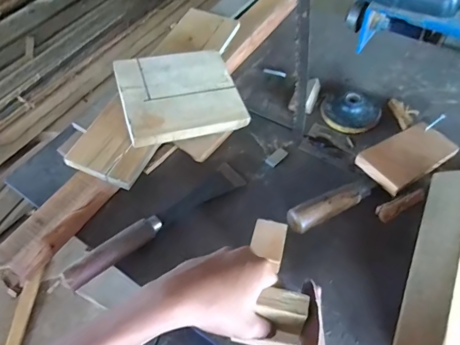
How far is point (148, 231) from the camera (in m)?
0.462
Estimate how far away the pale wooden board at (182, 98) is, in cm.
56.1
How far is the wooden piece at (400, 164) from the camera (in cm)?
51.5
